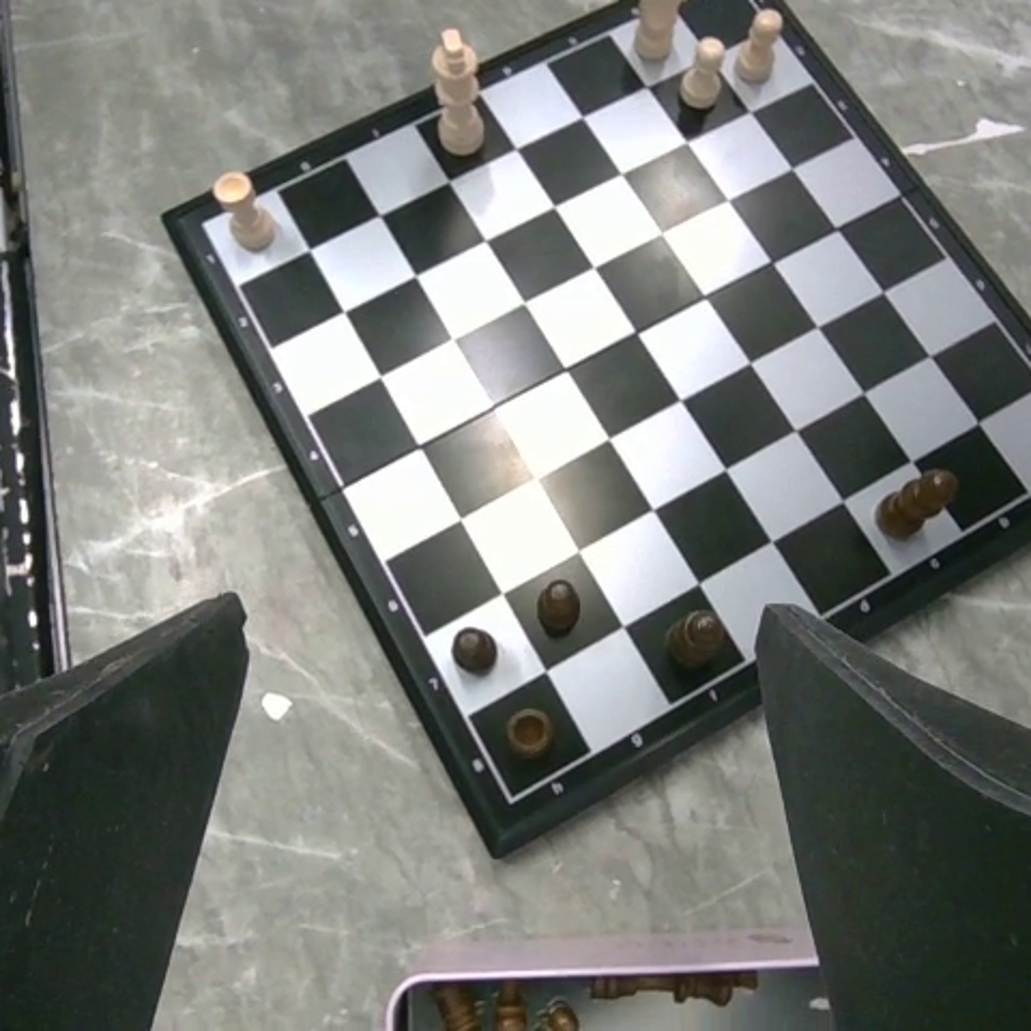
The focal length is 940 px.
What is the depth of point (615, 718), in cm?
32.3
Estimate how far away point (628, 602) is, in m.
0.334
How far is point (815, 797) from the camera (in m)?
0.119
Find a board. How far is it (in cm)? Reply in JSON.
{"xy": [613, 342], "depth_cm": 36.1}
